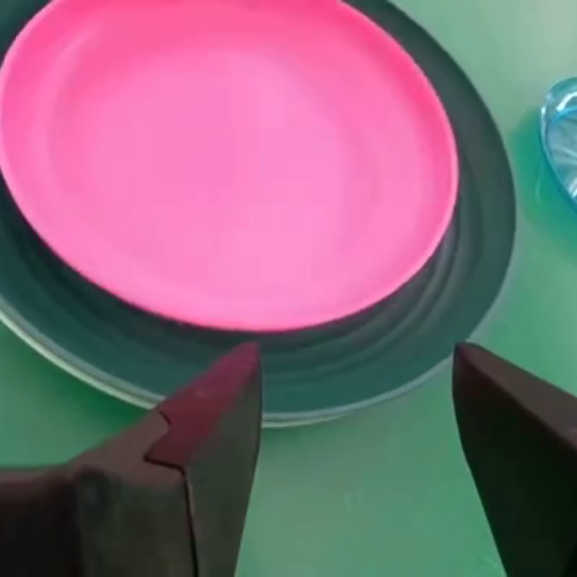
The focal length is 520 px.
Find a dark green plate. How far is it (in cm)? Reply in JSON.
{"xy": [340, 366], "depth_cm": 20.0}
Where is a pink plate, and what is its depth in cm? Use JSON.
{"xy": [223, 135], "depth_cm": 25.4}
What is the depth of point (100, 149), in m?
0.223
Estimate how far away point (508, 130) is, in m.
0.353
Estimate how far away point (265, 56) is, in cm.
27.3
